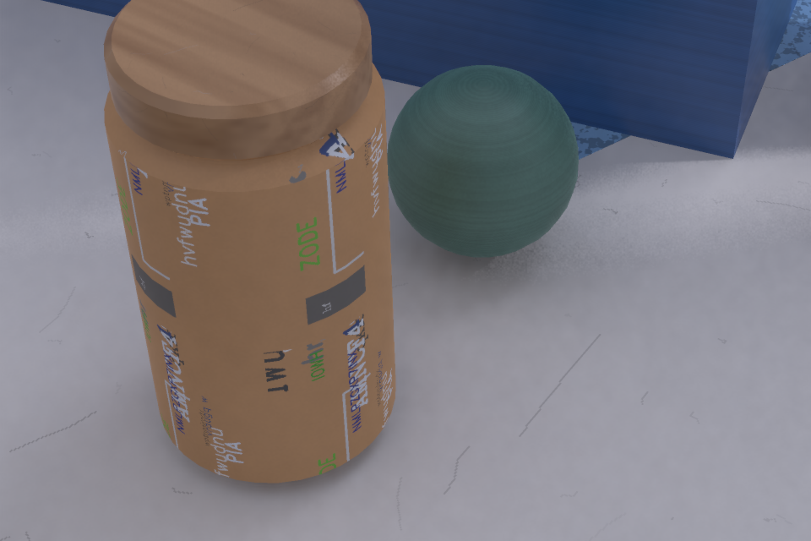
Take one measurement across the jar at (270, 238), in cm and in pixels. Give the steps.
Real span: about 6.3 cm
Edge pixels: (127, 244), (389, 234)
Span in pixels = sqrt((389 - 127)^2 + (244 - 234)^2) = 262 px
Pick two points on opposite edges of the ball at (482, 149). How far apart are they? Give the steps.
Real span: about 5.5 cm
Edge pixels: (482, 65), (482, 257)
Span in pixels = 257 - 65 = 192 px
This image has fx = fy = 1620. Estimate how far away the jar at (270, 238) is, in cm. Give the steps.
Depth = focal length * real span / span in pixels = 1620 * 6.3 / 262 = 39.0 cm
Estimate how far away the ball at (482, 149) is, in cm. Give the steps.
Depth = focal length * real span / span in pixels = 1620 * 5.5 / 192 = 46.4 cm
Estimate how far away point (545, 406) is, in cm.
44.6
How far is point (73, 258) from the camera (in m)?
0.494
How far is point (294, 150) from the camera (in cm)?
35.4
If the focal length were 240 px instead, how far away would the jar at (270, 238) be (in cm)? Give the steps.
Depth = focal length * real span / span in pixels = 240 * 6.3 / 262 = 5.8 cm
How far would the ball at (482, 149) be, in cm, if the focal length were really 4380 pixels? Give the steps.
Depth = focal length * real span / span in pixels = 4380 * 5.5 / 192 = 125.5 cm
